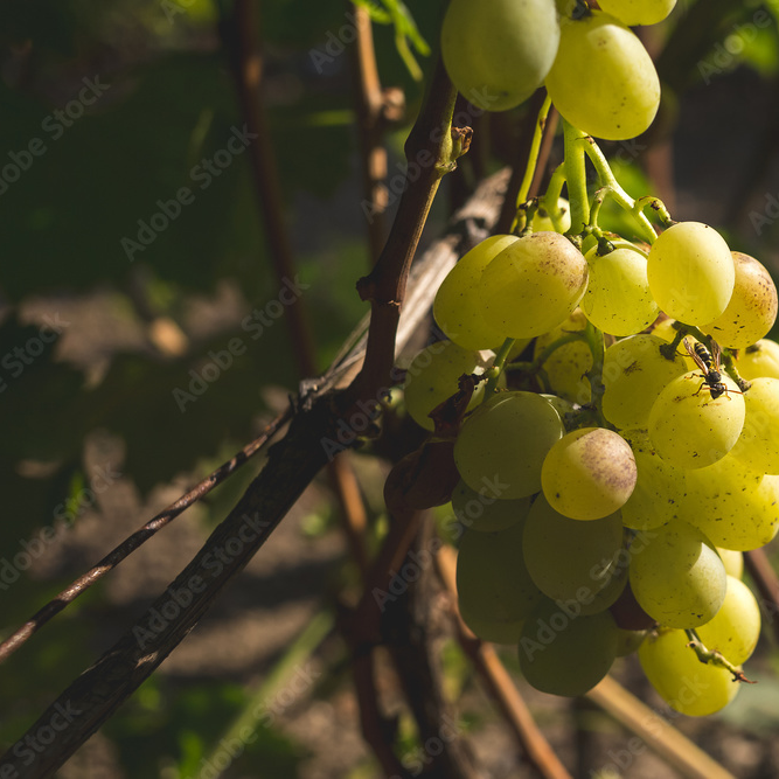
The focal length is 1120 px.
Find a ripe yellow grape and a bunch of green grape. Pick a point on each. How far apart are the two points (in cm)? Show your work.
Ripe yellow grape: pixel (603, 78), depth ≈ 20.9 cm
Bunch of green grape: pixel (614, 451), depth ≈ 22.1 cm
Difference across the image ≈ 7.1 cm
Depth difference = 22.1 − 20.9 = 1.2 cm
Straight-line distance = √(difference across the image² + depth difference²) = √(7.1² + 1.2²) = 7.2 cm
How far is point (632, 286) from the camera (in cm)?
22.8
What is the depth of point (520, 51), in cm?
18.9
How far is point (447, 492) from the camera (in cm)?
23.7
